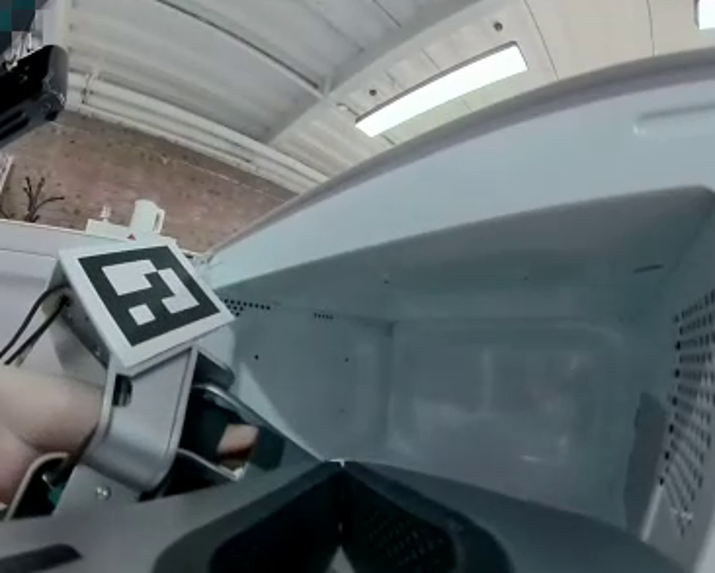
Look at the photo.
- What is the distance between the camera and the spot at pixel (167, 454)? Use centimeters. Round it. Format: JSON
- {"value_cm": 8}
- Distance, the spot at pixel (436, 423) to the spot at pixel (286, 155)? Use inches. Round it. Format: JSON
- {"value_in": 101}
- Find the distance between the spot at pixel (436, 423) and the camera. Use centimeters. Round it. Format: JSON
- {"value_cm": 32}
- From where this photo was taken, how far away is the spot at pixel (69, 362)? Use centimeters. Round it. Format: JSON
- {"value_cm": 8}
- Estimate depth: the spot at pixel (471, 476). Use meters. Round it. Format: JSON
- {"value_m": 0.27}
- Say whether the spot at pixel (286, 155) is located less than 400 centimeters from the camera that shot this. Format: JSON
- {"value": true}
